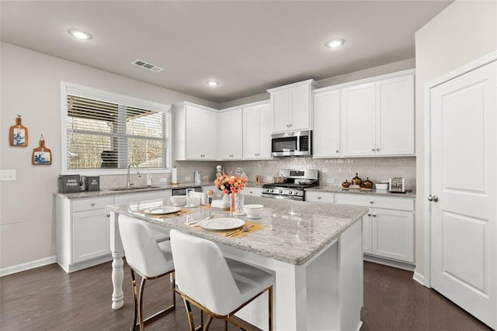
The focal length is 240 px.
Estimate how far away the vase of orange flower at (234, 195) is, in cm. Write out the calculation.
Endpoints: (233, 175), (233, 214)
Physical size ≈ 29.8 cm
Size in the image = 214 − 175 = 39 px
Depth = focal length × physical size ÷ size in the image = 240 × 29.8 ÷ 39 = 183.4 cm
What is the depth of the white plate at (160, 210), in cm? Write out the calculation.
Endpoints: (143, 211), (180, 209)
Physical size ≈ 29.4 cm
Size in the image = √((180 − 143)² + (211 − 209)²) = 37 px
Depth = focal length × physical size ÷ size in the image = 240 × 29.4 ÷ 37 = 190.7 cm
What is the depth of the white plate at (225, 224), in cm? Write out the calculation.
Endpoints: (199, 224), (245, 223)
Physical size ≈ 28.2 cm
Size in the image = √((245 − 199)² + (224 − 223)²) = 46 px
Depth = focal length × physical size ÷ size in the image = 240 × 28.2 ÷ 46 = 147.1 cm
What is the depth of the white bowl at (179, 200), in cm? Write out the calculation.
Endpoints: (170, 200), (186, 200)
Physical size ≈ 15.0 cm
Size in the image = 186 − 170 = 16 px
Depth = focal length × physical size ÷ size in the image = 240 × 15.0 ÷ 16 = 225.0 cm
